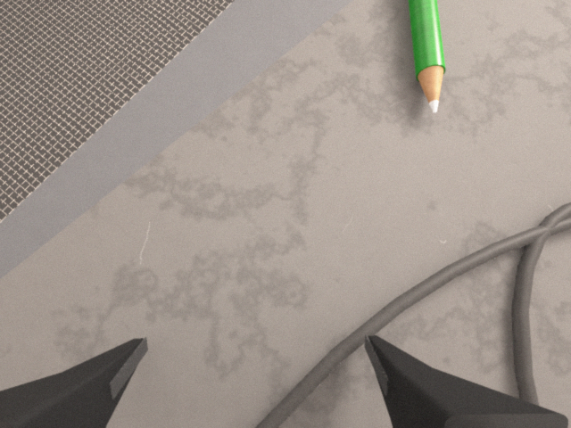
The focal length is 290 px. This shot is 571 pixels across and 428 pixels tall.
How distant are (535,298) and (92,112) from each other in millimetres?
1003

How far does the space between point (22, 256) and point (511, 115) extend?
227 millimetres

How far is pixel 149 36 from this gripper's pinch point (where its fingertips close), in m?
1.052

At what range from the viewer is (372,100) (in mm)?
138

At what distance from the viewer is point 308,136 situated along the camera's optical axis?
0.432ft

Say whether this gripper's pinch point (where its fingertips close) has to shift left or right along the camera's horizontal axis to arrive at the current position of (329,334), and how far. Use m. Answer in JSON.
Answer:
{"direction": "right", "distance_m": 0.028}

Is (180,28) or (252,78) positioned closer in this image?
(252,78)

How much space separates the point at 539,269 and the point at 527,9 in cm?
14.1

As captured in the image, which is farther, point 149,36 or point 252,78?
point 149,36

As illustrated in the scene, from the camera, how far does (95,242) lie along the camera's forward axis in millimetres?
116

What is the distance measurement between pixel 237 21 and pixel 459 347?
180mm

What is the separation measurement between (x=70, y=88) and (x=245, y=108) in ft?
3.166

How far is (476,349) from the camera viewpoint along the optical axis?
11.5 centimetres

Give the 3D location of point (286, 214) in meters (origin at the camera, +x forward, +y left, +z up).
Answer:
(0.123, -0.001, 0.000)

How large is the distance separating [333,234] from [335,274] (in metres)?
0.017

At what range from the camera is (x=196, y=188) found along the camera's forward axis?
12.4 centimetres

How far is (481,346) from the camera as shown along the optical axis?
4.54 inches

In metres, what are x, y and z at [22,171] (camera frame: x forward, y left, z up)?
(0.762, 0.702, 0.113)

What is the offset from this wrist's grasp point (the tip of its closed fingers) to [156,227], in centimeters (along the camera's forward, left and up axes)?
(1.3, 4.3, 4.2)

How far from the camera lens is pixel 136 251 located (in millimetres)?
117

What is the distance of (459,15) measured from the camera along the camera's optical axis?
152 mm

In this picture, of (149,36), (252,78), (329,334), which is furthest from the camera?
(149,36)

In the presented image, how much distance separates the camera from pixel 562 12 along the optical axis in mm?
156

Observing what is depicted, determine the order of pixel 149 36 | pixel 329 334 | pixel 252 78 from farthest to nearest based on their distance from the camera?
pixel 149 36 → pixel 252 78 → pixel 329 334

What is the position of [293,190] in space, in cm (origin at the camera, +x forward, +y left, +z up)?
(12.6, -0.3, 1.0)

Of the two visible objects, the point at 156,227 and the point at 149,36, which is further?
the point at 149,36
